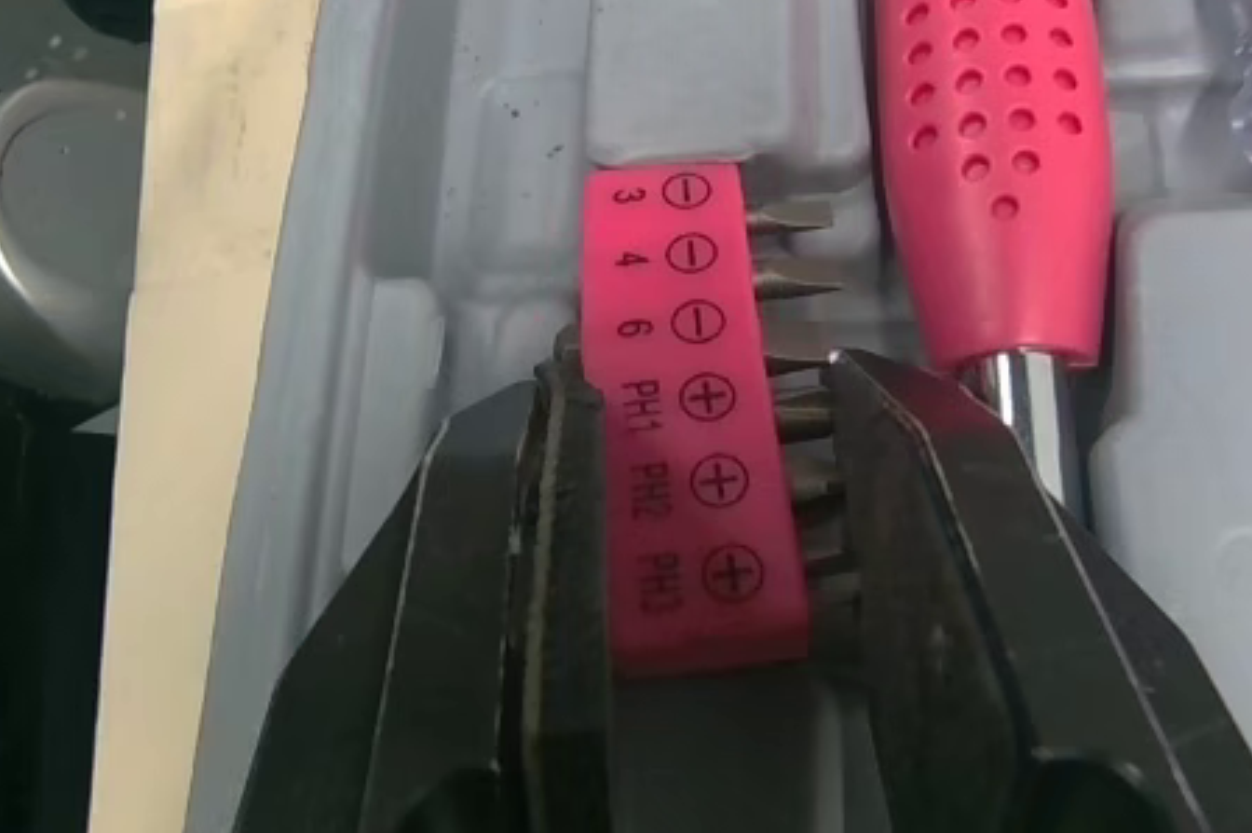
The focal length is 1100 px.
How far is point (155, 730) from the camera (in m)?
0.122
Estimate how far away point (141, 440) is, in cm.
13.6
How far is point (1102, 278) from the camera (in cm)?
10.2
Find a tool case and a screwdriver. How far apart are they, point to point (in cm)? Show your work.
Tool case: pixel (476, 23), depth ≈ 13.8 cm
Screwdriver: pixel (993, 96), depth ≈ 10.6 cm
Difference across the image ≈ 5.6 cm
Depth difference = 13.8 - 10.6 = 3.2 cm
Distance = sqrt(difference across the image^2 + depth difference^2) = sqrt(5.6^2 + 3.2^2) = 6.4 cm
